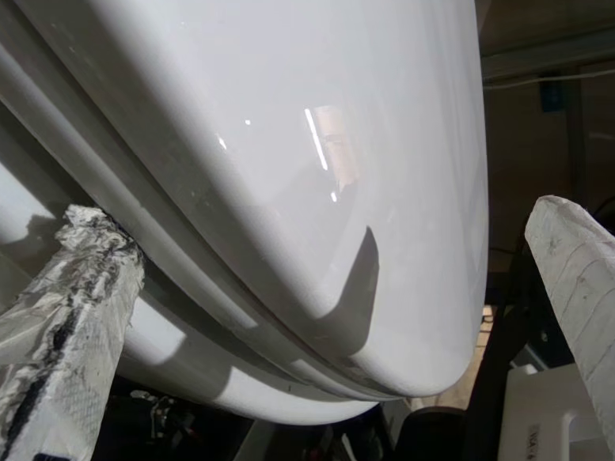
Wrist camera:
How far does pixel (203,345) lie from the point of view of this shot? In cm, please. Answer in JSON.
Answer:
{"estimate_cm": 16.2}
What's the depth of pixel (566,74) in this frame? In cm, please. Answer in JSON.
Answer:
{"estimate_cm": 116.0}
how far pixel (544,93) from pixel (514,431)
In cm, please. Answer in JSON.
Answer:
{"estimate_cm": 98.6}
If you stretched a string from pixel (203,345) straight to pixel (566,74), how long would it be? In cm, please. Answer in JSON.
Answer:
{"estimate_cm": 122.8}
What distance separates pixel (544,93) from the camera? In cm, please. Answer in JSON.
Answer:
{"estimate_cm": 120.0}
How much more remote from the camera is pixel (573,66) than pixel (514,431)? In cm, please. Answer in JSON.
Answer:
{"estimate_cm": 72.1}
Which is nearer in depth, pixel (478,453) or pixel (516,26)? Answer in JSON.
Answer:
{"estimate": "pixel (478,453)"}
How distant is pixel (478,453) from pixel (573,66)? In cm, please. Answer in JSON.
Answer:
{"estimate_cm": 99.3}
